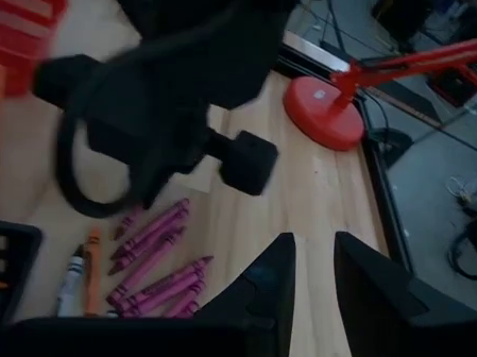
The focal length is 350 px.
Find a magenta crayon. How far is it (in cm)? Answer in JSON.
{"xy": [197, 267], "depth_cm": 30.2}
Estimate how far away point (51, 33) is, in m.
0.331
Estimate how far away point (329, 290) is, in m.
0.371
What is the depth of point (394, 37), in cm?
401.4
